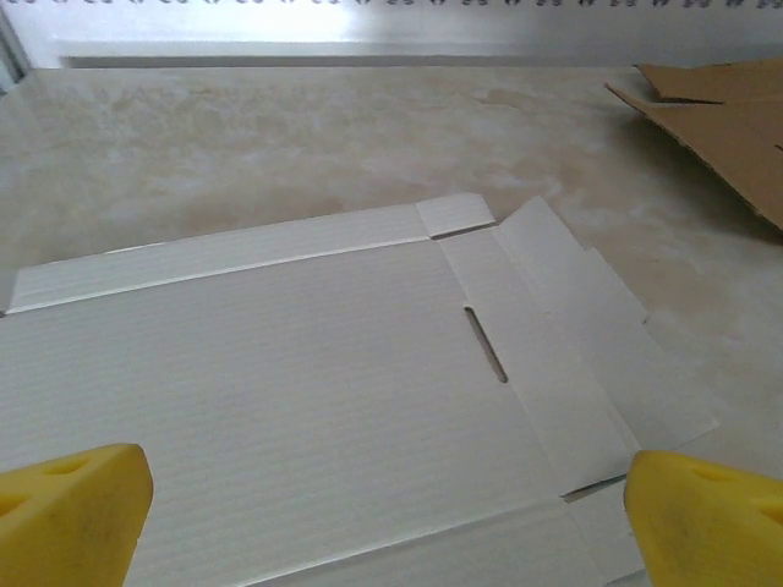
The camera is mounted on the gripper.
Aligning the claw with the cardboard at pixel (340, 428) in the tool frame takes 17 millimeters left and 47 millimeters down.
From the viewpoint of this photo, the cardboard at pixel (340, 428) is 174 millimeters away.
